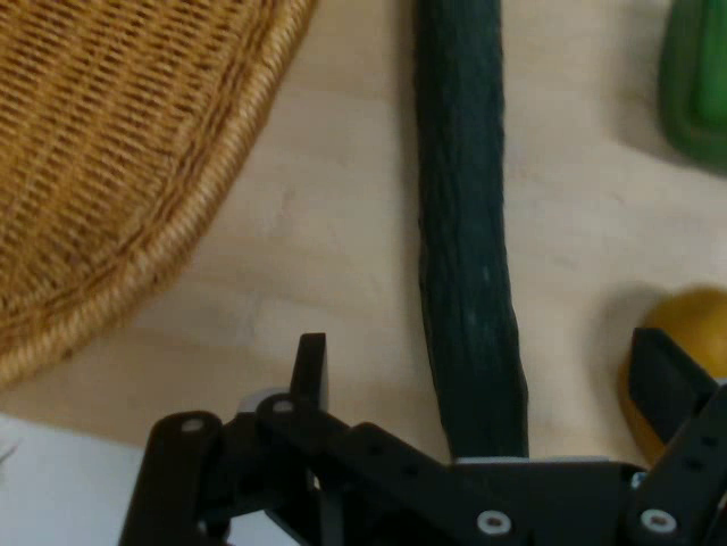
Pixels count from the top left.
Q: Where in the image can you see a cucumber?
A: <459, 229>
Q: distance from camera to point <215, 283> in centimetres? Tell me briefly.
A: Looking through the camera, point <215, 283> is about 28.2 cm away.
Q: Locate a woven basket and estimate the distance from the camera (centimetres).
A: <103, 171>, 28.6 cm
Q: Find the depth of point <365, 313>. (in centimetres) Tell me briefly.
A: Measured from the camera, point <365, 313> is 27.9 cm away.
